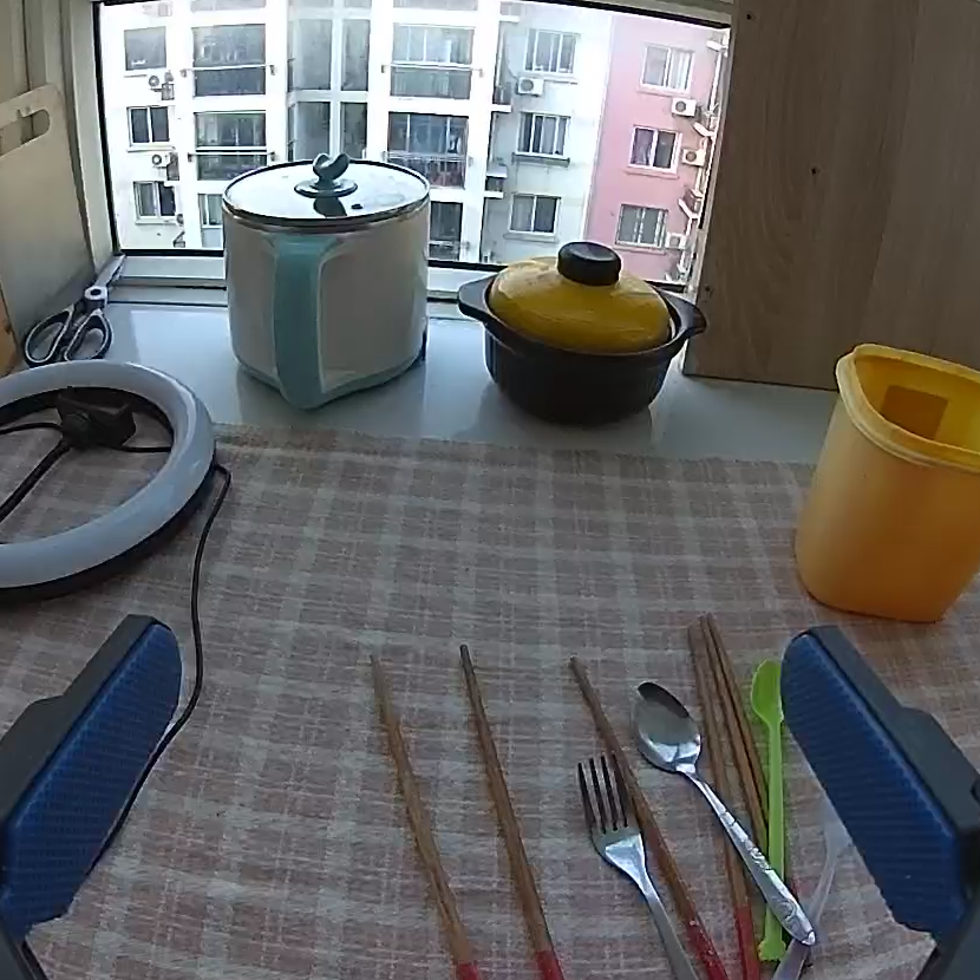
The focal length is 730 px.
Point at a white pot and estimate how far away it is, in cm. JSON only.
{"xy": [327, 248], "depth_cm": 48.3}
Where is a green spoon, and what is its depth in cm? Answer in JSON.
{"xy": [779, 840], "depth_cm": 28.4}
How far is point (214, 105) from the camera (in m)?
0.65
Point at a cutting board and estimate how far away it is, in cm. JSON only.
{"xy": [931, 174], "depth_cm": 54.7}
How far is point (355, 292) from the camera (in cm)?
52.0
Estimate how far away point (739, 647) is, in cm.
39.3
